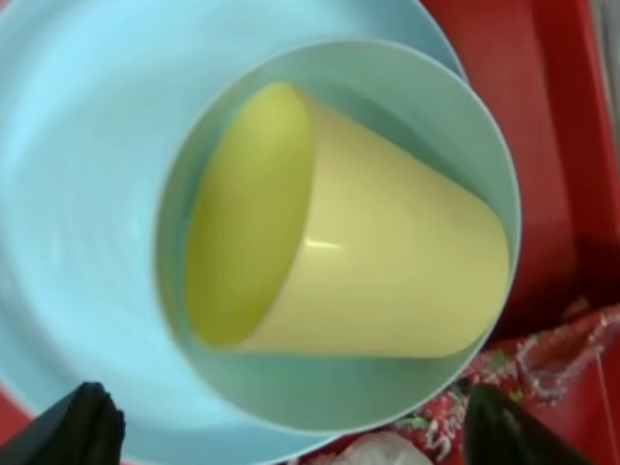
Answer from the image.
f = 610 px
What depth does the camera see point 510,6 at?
It's about 24.5 cm away.
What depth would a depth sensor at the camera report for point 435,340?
Close to 18.3 cm.
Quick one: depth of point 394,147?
Depth: 17.3 cm.
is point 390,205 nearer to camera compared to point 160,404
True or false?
true
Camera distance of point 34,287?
About 19.7 cm from the camera.
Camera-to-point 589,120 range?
I'd estimate 25.4 cm.
